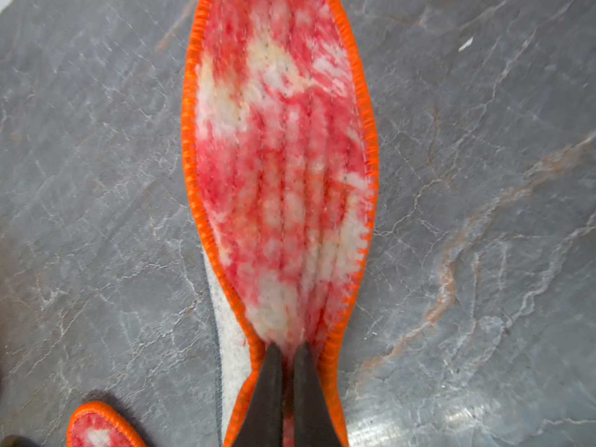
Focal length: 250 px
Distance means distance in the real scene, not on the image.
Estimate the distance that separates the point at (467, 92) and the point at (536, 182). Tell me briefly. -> Estimated: 5.5 cm.
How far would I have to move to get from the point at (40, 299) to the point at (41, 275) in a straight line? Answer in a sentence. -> The distance is about 2.0 cm.
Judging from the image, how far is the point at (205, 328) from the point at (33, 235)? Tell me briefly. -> Roughly 20.0 cm.
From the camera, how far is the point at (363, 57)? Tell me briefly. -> Close to 15.4 cm.
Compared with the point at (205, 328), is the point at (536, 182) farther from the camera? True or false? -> False
